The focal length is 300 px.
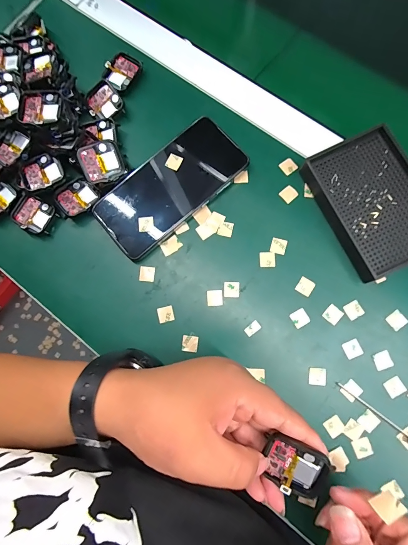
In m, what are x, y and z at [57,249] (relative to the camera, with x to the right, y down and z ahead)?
(-0.161, -0.025, 0.332)

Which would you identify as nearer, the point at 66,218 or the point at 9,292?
the point at 66,218

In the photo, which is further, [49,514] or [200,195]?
[200,195]

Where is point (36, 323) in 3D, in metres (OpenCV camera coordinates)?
(-0.589, 0.179, 1.061)

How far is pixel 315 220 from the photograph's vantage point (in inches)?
12.39

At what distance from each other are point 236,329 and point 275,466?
0.120 m

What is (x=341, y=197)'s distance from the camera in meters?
0.303

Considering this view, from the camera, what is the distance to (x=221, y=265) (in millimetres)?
314

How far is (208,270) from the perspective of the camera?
0.314 meters

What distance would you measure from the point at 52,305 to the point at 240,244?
212 millimetres

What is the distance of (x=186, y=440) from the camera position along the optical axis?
17.7cm

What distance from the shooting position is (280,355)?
29.5 centimetres

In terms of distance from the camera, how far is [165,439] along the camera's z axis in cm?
17.8

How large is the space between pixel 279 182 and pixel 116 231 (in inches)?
7.13

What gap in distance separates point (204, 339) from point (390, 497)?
17.8cm

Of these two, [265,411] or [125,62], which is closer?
[265,411]

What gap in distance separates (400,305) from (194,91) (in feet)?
1.040

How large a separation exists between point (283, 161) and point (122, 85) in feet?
0.669

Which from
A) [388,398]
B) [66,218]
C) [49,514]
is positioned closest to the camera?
[49,514]

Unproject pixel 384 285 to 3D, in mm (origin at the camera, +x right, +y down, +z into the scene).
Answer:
(178, 13, 298)

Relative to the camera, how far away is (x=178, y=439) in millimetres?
177

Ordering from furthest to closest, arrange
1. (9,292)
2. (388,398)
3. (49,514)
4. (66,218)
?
(9,292)
(66,218)
(388,398)
(49,514)

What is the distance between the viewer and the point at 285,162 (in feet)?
1.077
